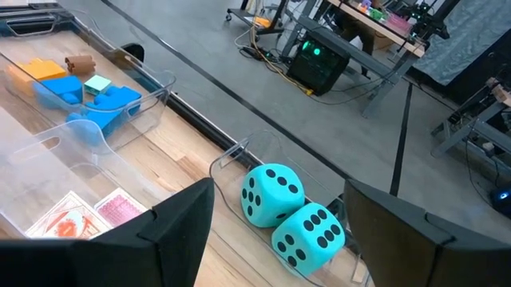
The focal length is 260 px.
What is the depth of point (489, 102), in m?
2.772
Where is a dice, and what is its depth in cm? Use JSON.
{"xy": [272, 191], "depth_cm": 39.6}
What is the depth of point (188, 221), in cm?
7.7
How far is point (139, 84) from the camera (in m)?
0.570
